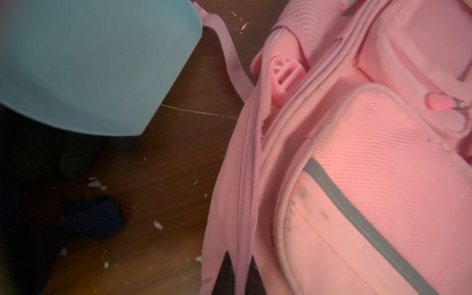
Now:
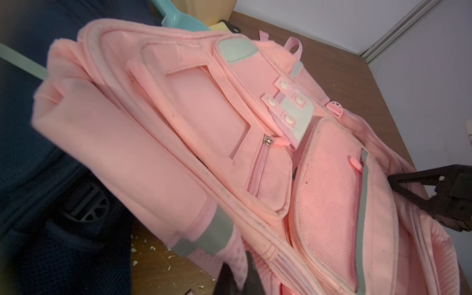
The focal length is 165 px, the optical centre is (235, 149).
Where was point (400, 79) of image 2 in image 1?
out of view
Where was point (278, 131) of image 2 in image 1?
out of view
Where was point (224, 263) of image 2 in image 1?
on the gripper
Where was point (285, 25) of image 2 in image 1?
out of view
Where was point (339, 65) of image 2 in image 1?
out of view
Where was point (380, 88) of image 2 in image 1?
out of view
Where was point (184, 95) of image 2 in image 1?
out of view
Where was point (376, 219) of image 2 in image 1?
out of view
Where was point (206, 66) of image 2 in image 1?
out of view
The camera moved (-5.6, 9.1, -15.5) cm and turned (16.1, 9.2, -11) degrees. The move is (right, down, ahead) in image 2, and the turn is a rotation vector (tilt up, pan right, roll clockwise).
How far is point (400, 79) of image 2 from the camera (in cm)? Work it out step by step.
Match in image 1: out of view, so can't triangulate
Depth by eye ~ 52.8 cm
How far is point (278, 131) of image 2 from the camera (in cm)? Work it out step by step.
Match in image 1: out of view, so can't triangulate
Depth by eye ~ 18.9 cm
